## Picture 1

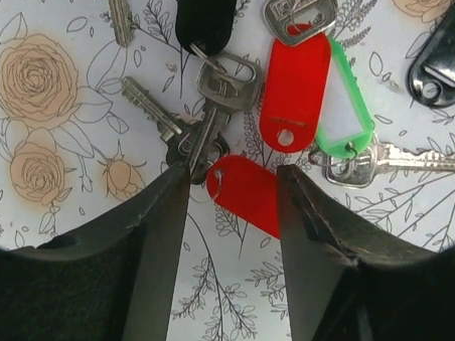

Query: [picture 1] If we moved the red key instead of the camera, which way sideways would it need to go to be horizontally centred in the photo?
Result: left
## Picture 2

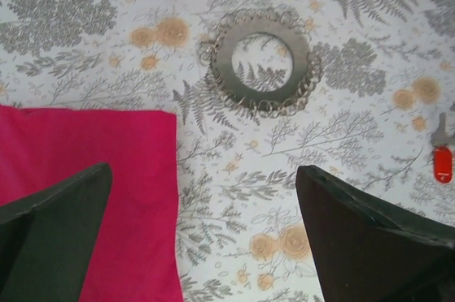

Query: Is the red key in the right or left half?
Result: right
